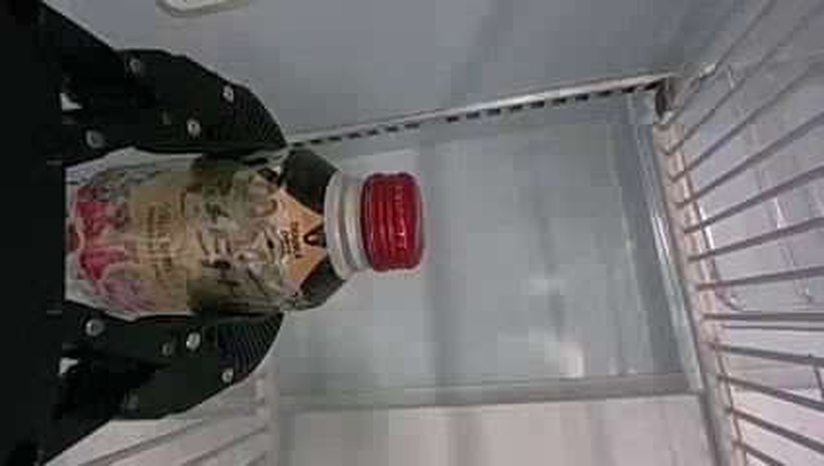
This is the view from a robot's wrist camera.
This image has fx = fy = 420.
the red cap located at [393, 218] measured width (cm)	2.0
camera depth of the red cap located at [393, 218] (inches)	5.5
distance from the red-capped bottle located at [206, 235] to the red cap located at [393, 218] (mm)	67
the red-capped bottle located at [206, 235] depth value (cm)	14.7
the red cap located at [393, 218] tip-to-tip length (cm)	3.2
